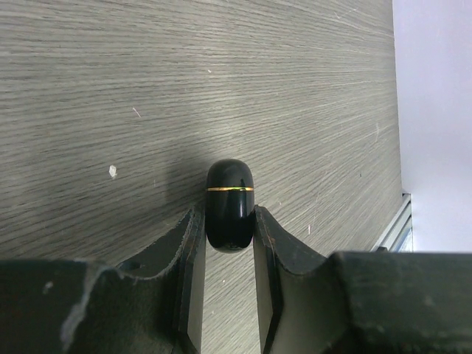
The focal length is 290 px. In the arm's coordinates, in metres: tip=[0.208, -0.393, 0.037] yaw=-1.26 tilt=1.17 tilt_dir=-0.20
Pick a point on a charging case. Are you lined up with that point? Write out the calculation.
Charging case: pixel (229, 184)
Where the gripper would land if it went straight down: (201, 212)
Gap right in the image ~ -0.014 m, ignoring height (the point only appears right of the landing spot because of the viewpoint)
Gap up in the image ~ 0.014 m
Image right, in the arm's axes = (cos(yaw), sin(yaw)) = (cos(-1.26), sin(-1.26)) = (0.306, -0.952)
Image up, in the arm's axes = (-sin(yaw), cos(yaw)) = (0.952, 0.306)
Move = gap right * image right + gap up * image up = -0.014 * (0.306, -0.952) + 0.014 * (0.952, 0.306) = (0.009, 0.018) m
New position = tip + move = (0.208, -0.393) + (0.009, 0.018) = (0.217, -0.375) m
Distance to move = sqrt(0.009**2 + 0.018**2) = 0.02012 m
Lined up (within 0.02 m)? 0.02012 >= 0.02, so no
